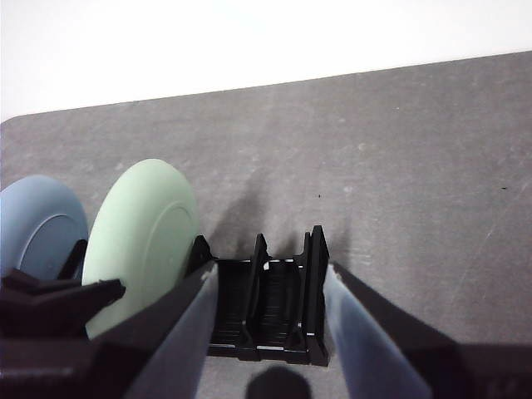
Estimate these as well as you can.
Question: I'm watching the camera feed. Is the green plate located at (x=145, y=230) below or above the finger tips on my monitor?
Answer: above

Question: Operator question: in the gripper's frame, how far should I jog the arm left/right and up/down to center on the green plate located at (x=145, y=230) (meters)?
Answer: left: 0.105 m, then down: 0.064 m

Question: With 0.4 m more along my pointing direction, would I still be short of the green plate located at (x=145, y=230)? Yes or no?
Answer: no

